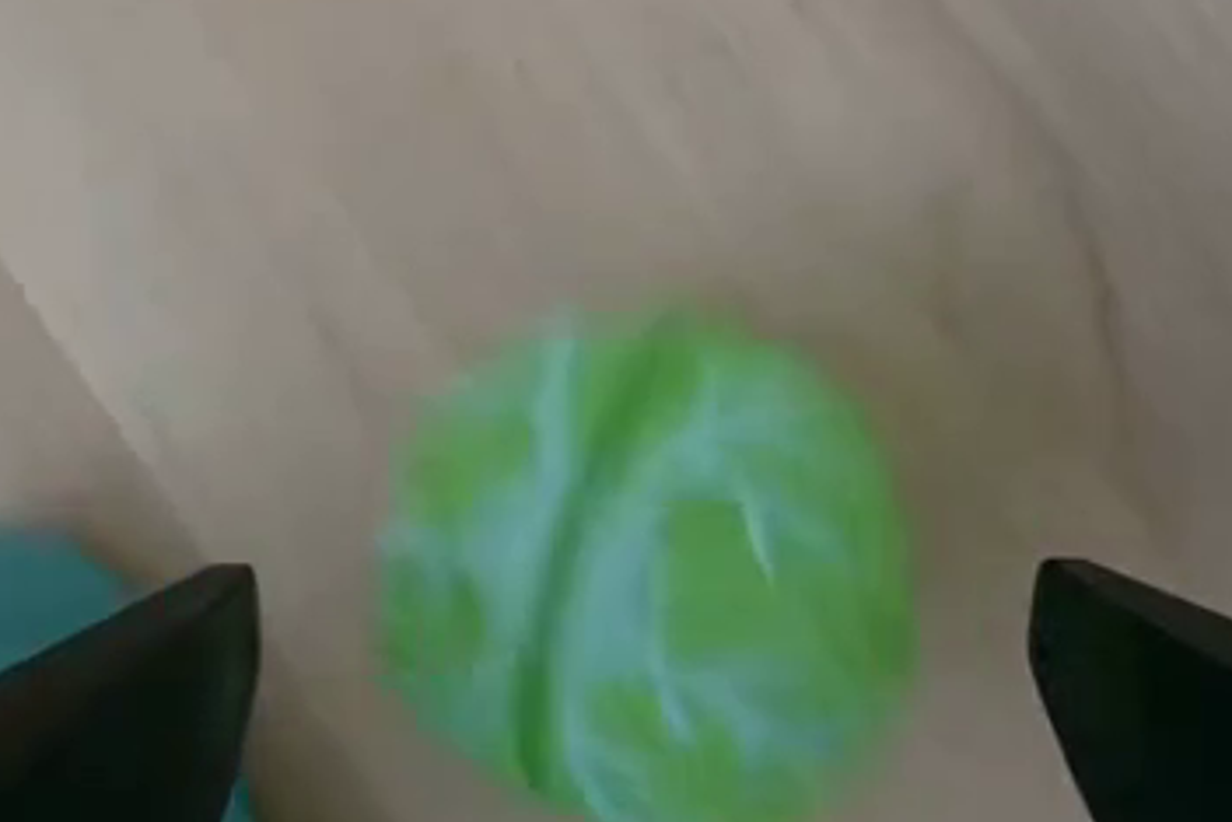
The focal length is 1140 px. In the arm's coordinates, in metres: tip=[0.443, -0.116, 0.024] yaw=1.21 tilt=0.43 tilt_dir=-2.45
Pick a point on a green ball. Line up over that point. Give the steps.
Green ball: at (649, 641)
Going straight down, the gripper lands at: (642, 607)
Gap right in the picture ≈ 0.005 m
Gap up in the picture ≈ 0.002 m
Picture right, in the arm's axes = (cos(yaw), sin(yaw)) = (cos(1.21), sin(1.21)) = (0.353, 0.936)
Picture up, in the arm's axes = (-sin(yaw), cos(yaw)) = (-0.936, 0.353)
Move = gap right × picture right + gap up × picture up = 0.005 × (0.353, 0.936) + 0.002 × (-0.936, 0.353) = (0.000, 0.005) m
New position = tip + move = (0.443, -0.116) + (0.000, 0.005) = (0.443, -0.111) m
Length of the move = √(0.000² + 0.005²) = 0.005 m
Already lined up (within 0.02 m)? 0.005 < 0.02, so yes
